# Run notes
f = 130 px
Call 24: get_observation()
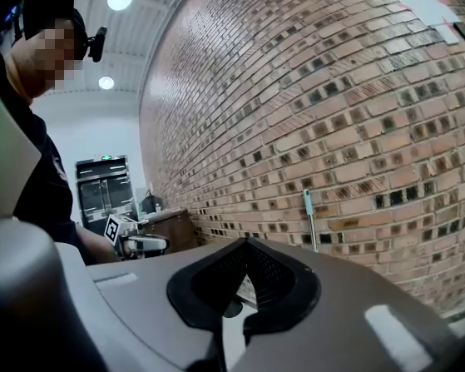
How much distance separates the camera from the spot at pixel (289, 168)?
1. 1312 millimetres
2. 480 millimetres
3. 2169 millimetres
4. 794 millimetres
2.
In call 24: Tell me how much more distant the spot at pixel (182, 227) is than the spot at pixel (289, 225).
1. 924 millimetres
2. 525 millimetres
2.
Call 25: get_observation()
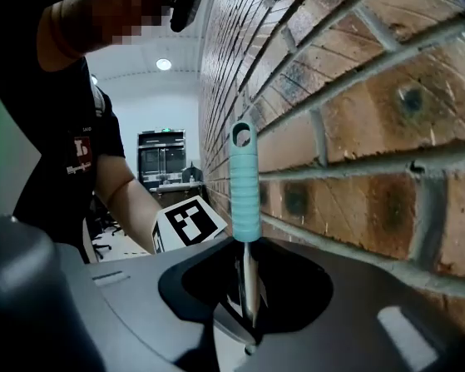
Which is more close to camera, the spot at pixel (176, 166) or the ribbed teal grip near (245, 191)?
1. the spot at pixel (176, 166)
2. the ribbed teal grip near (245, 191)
2.
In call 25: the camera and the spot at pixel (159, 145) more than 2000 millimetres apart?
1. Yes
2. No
1.
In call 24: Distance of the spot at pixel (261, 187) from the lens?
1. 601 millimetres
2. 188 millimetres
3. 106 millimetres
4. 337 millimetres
1.
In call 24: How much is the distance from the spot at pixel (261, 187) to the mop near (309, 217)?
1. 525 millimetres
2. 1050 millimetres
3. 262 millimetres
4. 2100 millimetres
3.
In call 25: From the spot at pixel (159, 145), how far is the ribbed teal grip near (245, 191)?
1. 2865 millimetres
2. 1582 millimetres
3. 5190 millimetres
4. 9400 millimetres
3.
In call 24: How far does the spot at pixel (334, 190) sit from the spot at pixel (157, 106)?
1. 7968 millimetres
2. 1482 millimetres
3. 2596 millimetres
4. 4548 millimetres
3.
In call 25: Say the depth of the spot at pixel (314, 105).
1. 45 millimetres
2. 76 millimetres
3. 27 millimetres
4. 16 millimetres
2.
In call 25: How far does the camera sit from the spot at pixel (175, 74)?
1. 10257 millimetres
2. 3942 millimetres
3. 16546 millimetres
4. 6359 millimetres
2.
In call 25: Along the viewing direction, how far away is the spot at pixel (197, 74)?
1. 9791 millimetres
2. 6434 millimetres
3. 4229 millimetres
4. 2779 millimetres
3.
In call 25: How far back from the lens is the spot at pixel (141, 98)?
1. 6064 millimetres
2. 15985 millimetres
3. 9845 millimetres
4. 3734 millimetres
4.
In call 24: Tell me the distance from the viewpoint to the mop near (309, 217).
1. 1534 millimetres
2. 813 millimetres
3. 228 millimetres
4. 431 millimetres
4.
